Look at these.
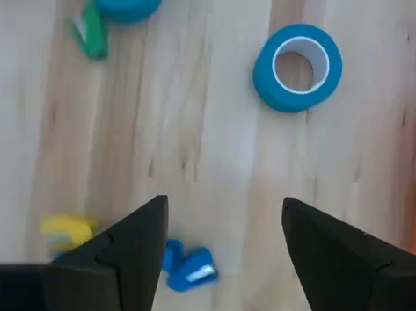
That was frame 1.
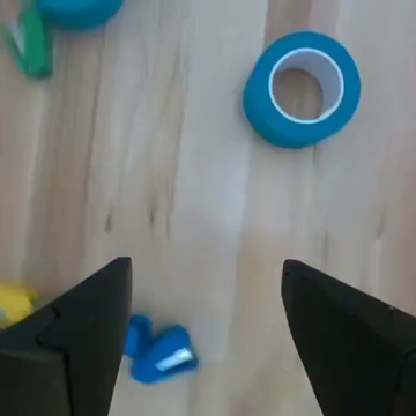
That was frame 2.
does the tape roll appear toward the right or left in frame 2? right
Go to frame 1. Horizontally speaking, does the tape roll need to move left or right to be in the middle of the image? left
